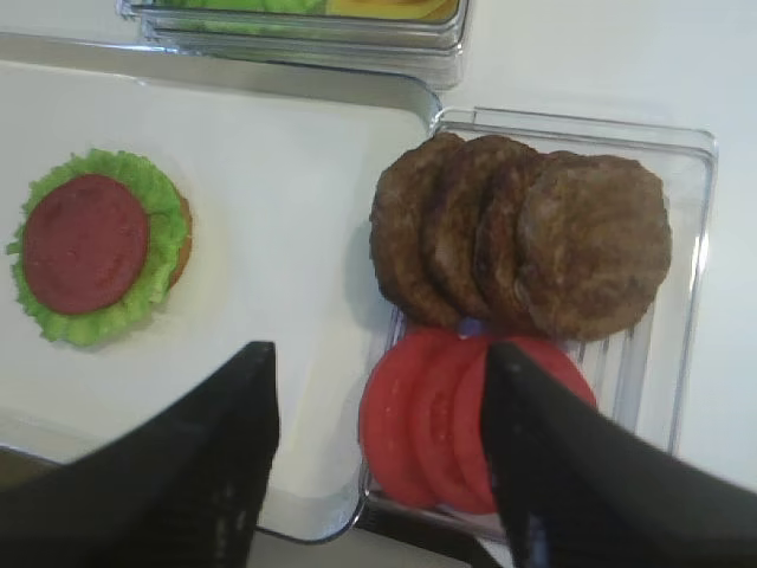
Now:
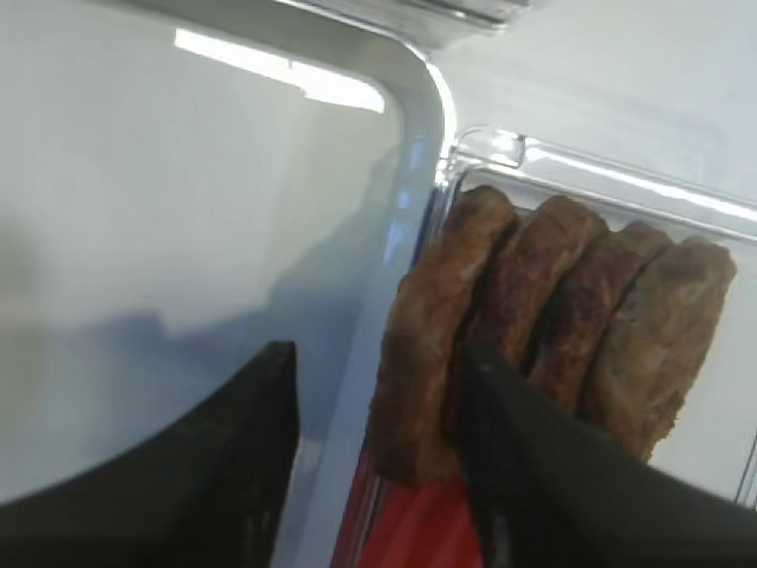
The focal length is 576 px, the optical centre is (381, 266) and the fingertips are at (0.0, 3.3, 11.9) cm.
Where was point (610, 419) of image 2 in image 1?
[528, 252]
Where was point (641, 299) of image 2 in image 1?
[543, 178]
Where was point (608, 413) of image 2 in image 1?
[526, 249]
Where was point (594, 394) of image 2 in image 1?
[516, 239]
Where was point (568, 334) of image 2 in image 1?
[491, 199]
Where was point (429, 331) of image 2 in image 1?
[393, 188]
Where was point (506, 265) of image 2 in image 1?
[450, 162]
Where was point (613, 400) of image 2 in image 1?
[526, 238]
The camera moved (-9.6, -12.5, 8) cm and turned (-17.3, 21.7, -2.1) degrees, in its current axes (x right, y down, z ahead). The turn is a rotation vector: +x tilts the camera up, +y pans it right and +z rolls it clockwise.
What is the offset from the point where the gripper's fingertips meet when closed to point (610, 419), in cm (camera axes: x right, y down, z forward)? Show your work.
Match in image 1: (528, 252)
Lens distortion: small
With the camera's turn undone = (528, 252) rotated by (17.3, -21.7, 2.1) degrees = (310, 73)
Parallax in y = 73 - 419 = -346 px
Pixels from centre = 73 - 266 = -193 px
Depth = (focal length * move down - pixels from centre * move ahead) / parallax = (576 * (-12.5) - (-193) * 8) / (-346) = (-7200 - (-1544)) / (-346) = -5656 / (-346) = 16.3 cm
Right of the camera = (x - centre x) * depth / focal length = (610 - 381) * 16.3 / 576 = 6.5 cm
Down from the camera = (y - centre y) * depth / focal length = (419 - 266) * 16.3 / 576 = 4.3 cm
Offset = (right, down, depth) - fingertips = (6.5, 4.3, 16.3) - (0.0, 3.3, 11.9) = (6.5, 1.0, 4.4) cm
If I closed now, would that point be between the fingertips? no
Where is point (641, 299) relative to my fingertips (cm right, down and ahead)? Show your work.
Match in image 1: (543, 178)
Lens distortion: small
With the camera's turn undone = (543, 178) rotated by (17.3, -21.7, 2.1) degrees = (330, -7)
Parallax in x = 330 - 641 = -311 px
Pixels from centre = 330 - 381 = -51 px
Depth = (focal length * move right - pixels from centre * move ahead) / parallax = (576 * (-9.6) - (-51) * 8) / (-311) = (-5529.6 - (-408)) / (-311) = -5121.6 / (-311) = 16.5 cm
Right of the camera = (x - centre x) * depth / focal length = (641 - 381) * 16.5 / 576 = 7.4 cm
Down from the camera = (y - centre y) * depth / focal length = (299 - 266) * 16.5 / 576 = 0.9 cm
Offset = (right, down, depth) - fingertips = (7.4, 0.9, 16.5) - (0.0, 3.3, 11.9) = (7.4, -2.4, 4.6) cm
If I closed now, would that point be between the fingertips? no
